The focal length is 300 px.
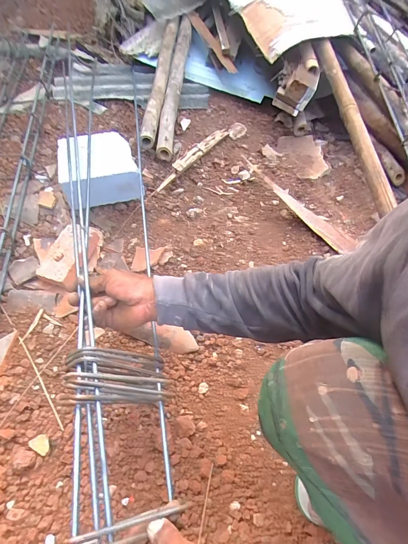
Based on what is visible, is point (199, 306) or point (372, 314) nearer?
point (372, 314)

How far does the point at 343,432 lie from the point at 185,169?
2.936 ft

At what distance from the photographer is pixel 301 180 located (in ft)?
3.337

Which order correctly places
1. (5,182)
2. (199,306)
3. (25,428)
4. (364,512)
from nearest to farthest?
1. (364,512)
2. (199,306)
3. (25,428)
4. (5,182)

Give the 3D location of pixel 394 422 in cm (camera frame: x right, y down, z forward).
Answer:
(13.9, 10.9, 21.9)

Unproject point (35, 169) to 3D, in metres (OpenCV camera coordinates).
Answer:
(-0.519, -0.315, 0.930)

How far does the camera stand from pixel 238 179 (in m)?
0.996

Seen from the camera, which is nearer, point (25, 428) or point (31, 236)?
point (25, 428)

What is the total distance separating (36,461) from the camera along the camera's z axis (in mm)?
535

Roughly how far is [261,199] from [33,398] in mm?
802

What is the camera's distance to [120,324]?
0.473m

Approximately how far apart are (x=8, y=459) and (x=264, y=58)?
4.510 feet

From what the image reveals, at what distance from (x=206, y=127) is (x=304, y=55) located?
40.6 cm

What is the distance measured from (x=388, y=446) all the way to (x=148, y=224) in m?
0.772

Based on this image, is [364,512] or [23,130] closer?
[364,512]

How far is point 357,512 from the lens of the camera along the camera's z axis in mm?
223

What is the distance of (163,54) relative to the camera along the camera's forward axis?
1.144 metres

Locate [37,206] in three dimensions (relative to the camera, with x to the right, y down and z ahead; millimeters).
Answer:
(-468, -183, 850)

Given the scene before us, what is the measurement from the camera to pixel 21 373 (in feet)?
2.057

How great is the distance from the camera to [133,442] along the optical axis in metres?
0.561

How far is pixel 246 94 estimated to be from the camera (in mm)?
1230

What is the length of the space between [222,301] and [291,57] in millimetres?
1099

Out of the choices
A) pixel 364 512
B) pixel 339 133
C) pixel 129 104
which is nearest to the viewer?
pixel 364 512
